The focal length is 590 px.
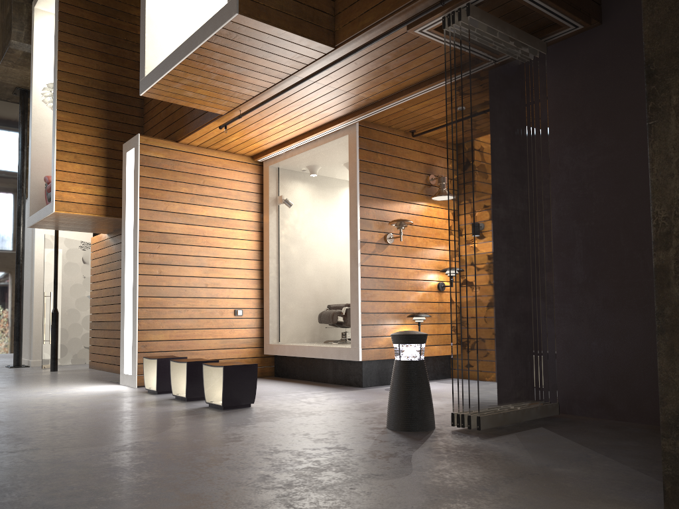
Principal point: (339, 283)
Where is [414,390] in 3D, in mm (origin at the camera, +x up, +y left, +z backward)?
(-742, -521, -4100)

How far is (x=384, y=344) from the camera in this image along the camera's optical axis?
676 centimetres

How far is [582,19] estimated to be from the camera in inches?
173

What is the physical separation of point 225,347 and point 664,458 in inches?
242

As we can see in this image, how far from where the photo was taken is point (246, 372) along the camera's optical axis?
5.25m

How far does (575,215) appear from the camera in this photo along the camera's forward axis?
4712 millimetres

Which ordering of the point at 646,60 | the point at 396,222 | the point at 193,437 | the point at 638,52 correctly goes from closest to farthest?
the point at 646,60 < the point at 193,437 < the point at 638,52 < the point at 396,222

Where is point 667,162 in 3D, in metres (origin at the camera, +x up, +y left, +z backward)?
(0.47, -1.28, -2.29)

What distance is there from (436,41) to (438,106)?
163 cm

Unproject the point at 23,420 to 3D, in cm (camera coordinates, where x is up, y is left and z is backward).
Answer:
(-110, 254, -471)

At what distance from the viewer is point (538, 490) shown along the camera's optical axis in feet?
8.66

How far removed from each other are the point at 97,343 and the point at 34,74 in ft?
14.1

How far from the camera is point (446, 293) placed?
7.48m

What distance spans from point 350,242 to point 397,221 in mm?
586

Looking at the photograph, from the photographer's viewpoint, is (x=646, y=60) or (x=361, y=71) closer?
(x=646, y=60)

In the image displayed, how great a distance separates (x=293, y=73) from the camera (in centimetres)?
546

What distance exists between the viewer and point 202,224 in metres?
7.64

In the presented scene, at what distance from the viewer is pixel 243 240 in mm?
8005

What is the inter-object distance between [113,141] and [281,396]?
4.56 metres

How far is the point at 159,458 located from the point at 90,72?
6.51 m

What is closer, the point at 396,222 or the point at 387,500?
the point at 387,500

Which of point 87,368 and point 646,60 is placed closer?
point 646,60

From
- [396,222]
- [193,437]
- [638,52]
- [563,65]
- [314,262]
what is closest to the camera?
[193,437]
